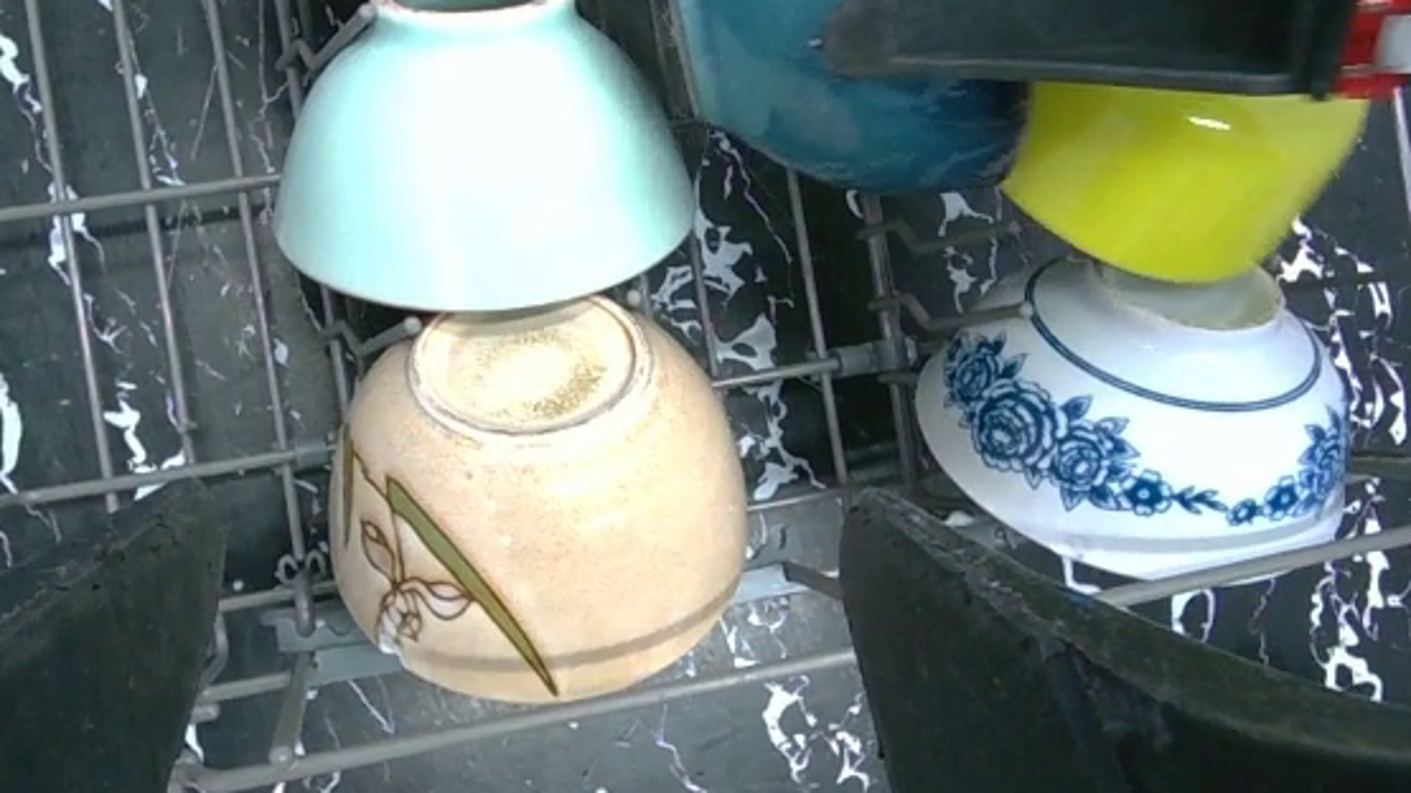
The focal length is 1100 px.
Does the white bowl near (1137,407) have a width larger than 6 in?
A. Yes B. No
B
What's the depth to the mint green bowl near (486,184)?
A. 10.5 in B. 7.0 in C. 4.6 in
A
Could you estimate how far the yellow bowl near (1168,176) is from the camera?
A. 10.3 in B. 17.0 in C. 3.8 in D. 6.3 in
A
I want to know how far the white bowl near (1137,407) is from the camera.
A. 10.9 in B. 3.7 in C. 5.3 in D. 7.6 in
A
